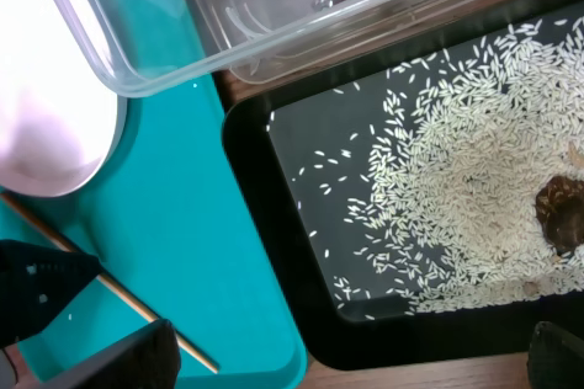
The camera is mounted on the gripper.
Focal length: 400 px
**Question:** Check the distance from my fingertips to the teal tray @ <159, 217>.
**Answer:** Distance is 267 mm.

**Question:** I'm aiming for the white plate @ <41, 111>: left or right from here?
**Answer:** I'm going with left.

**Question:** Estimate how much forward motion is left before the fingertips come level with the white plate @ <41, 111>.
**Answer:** The white plate @ <41, 111> is 229 mm ahead.

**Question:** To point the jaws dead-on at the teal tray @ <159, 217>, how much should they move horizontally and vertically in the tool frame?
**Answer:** Shift 153 mm to the left and 74 mm down.

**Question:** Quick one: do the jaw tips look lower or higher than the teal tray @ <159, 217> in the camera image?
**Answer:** The jaw tips are lower in the camera image.

